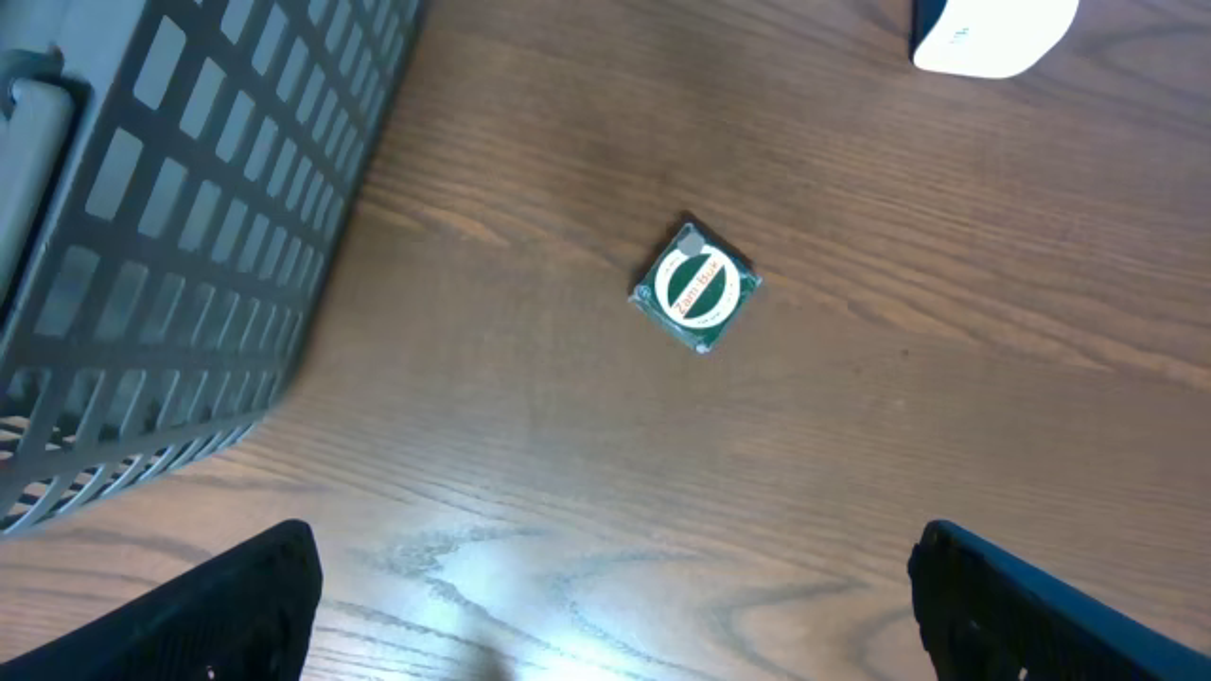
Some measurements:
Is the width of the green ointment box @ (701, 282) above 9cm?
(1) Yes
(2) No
(2) No
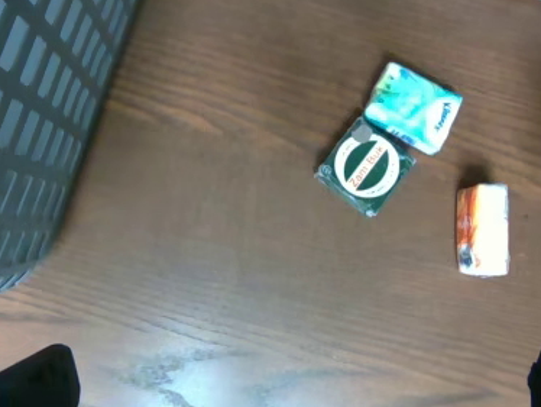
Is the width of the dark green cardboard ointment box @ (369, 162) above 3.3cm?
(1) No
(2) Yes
(2) Yes
